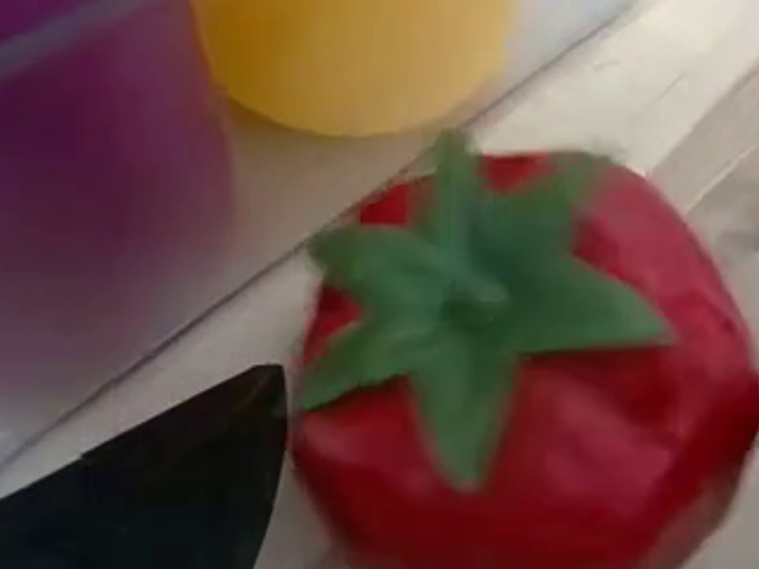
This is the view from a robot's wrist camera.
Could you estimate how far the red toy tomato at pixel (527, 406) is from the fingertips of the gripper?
2.8 cm
